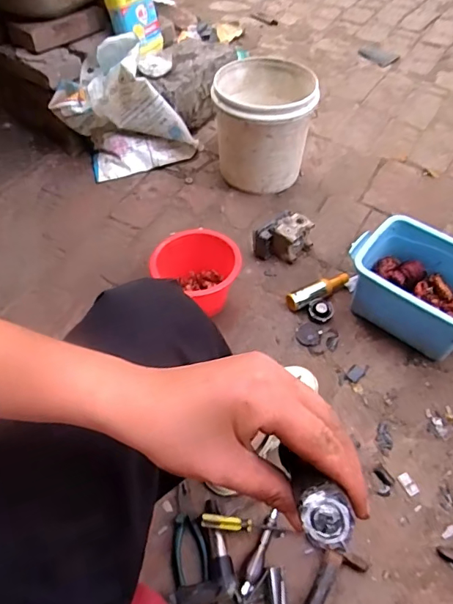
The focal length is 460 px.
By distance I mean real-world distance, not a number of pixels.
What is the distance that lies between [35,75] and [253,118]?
59.2 cm

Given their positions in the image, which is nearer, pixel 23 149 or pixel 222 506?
pixel 222 506

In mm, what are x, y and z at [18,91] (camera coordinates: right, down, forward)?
(-578, -586, 1274)

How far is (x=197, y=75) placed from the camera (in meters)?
1.278

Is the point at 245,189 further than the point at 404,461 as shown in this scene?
Yes

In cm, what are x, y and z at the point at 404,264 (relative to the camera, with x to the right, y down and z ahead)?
(36.6, -7.8, 94.3)

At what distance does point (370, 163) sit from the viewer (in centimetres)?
126.3

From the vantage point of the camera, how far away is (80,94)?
117.9 cm

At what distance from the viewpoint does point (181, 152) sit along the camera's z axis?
4.248 ft

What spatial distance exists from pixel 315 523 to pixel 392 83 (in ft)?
5.209

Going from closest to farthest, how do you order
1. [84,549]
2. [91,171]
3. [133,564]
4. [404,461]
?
1. [84,549]
2. [133,564]
3. [404,461]
4. [91,171]

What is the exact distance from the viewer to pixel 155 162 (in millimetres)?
1284

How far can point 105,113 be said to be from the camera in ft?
3.915

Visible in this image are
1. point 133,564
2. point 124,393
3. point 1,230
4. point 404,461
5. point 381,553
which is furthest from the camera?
point 1,230

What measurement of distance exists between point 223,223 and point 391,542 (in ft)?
2.567

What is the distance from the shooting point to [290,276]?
104.8 centimetres

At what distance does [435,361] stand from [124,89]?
95.6cm

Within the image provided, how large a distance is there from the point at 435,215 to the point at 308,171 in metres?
0.350

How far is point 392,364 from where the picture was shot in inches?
35.67

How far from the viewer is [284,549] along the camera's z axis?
72.5 centimetres

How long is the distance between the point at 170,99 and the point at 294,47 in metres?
0.687

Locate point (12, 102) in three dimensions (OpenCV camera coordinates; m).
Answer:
(-0.626, -0.582, 1.338)

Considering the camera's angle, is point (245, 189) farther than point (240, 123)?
Yes
